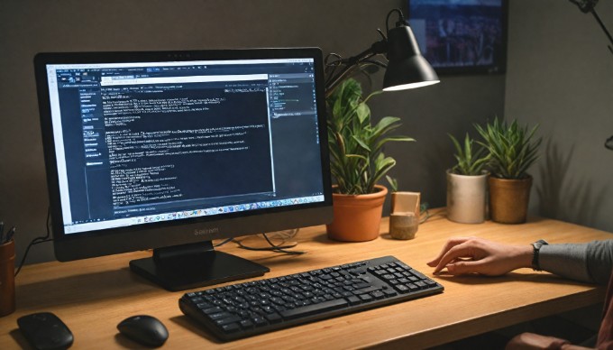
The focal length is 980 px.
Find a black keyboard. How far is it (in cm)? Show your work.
Pixel: (305, 298)
Edge pixels: (186, 314), (438, 283)
Span in pixels = sqrt((438 - 186)**2 + (314 - 283)**2) = 254 px
Physical span ~ 40.8 cm
Distance from the camera = focal length * physical span / span in pixels = 980 * 40.8 / 254 = 157.4 cm
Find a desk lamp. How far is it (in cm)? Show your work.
Pixel: (397, 57)
Edge pixels: (325, 69), (423, 56)
Span in pixels = sqrt((423 - 325)**2 + (69 - 56)**2) = 99 px
Physical span ~ 18.0 cm
Distance from the camera = focal length * physical span / span in pixels = 980 * 18.0 / 99 = 178.2 cm
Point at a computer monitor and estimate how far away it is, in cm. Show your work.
Pixel: (183, 153)
Edge pixels: (45, 161), (326, 145)
Span in pixels = sqrt((326 - 45)**2 + (161 - 145)**2) = 281 px
Physical span ~ 48.7 cm
Distance from the camera = focal length * physical span / span in pixels = 980 * 48.7 / 281 = 169.8 cm
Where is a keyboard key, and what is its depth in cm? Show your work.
Pixel: (314, 308)
Edge pixels: (281, 316), (346, 301)
Span in pixels = sqrt((346 - 281)**2 + (316 - 301)**2) = 67 px
Physical span ~ 10.4 cm
Distance from the camera = focal length * physical span / span in pixels = 980 * 10.4 / 67 = 152.1 cm
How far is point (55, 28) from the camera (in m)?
1.79
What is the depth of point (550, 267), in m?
1.72
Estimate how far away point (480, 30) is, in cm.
224.3
